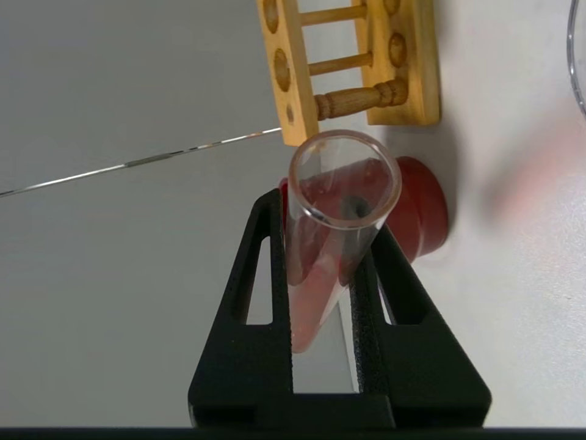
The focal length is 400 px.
farthest of the surface at column 242, row 399 and the surface at column 119, row 334 ... surface at column 119, row 334
the surface at column 338, row 314 depth (inches) ... 20.4
line length the surface at column 497, row 68 to the surface at column 469, row 397 (inches) ... 6.8
viewer distance to the surface at column 469, row 397 (inches) ... 2.7
the surface at column 428, row 172 depth value (inches) ... 10.1
sensor-to-surface at column 497, row 68 distance (inches) ... 7.5
distance camera to the surface at column 435, row 389 (inches) ... 2.7
